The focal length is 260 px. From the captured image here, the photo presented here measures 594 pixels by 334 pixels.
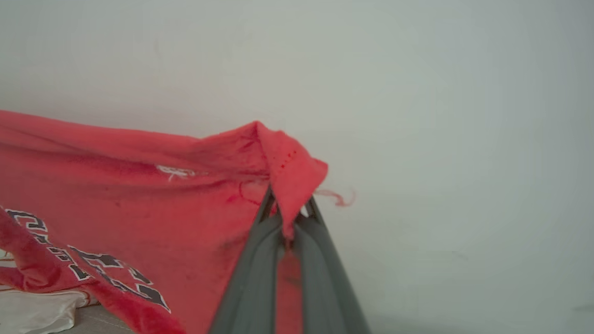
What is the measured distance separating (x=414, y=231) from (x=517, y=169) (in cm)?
11.3

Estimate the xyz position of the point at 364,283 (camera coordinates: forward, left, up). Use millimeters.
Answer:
(346, -92, -158)

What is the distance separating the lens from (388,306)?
0.369 meters

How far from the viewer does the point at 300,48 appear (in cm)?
19.6

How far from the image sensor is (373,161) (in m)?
0.244

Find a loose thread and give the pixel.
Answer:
[339, 197]

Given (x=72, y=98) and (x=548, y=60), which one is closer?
(x=548, y=60)

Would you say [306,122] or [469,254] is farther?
[469,254]

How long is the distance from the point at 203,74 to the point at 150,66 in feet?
0.155

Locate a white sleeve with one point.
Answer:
(5,312)

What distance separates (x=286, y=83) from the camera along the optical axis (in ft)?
0.692

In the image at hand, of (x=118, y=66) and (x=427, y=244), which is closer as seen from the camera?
(x=118, y=66)

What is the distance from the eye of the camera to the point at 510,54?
18.8 centimetres

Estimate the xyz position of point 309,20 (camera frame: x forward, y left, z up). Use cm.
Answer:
(18.6, -0.9, 10.8)

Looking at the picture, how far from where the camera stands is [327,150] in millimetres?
241

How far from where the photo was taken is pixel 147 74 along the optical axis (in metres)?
0.215

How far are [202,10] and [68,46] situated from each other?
0.431 feet

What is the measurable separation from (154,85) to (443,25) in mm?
237

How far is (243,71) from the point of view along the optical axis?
0.683ft

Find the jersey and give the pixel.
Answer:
[136,204]
